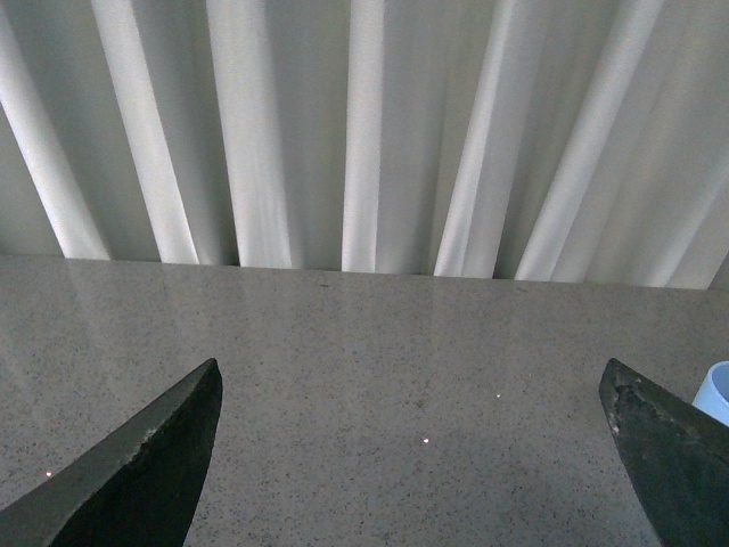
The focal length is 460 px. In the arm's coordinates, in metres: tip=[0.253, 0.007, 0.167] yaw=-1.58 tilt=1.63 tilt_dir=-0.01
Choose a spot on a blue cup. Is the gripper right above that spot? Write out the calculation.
Blue cup: at (712, 398)
Going straight down, the gripper lands: below the image
Error right in the image ≈ 0.256 m
Error up in the image ≈ 0.179 m
Image right, in the arm's axes = (cos(yaw), sin(yaw)) = (cos(-1.58), sin(-1.58)) = (-0.009, -1.000)
Image up, in the arm's axes = (-sin(yaw), cos(yaw)) = (1.000, -0.009)
Move = error right · image right + error up · image up = 0.256 · (-0.009, -1.000) + 0.179 · (1.000, -0.009) = (0.177, -0.258) m
Target = tip + move = (0.253, 0.007) + (0.177, -0.258) = (0.430, -0.251) m
Distance to move = √(0.177² + (-0.258)²) = 0.313 m
Lined up (within 0.02 m)? 0.313 ≥ 0.02, so no
